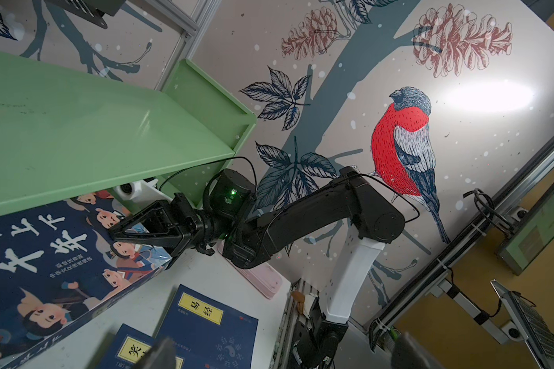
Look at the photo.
What is the projected distance from the fingertips to the cartoon-cover book at (x=13, y=278) along the approach direction (m)? Return JSON.
=> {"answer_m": 0.108}
Left of the end effector or right of it, where's the cartoon-cover book at (x=13, y=278)? Return JSON.
=> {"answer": "left"}
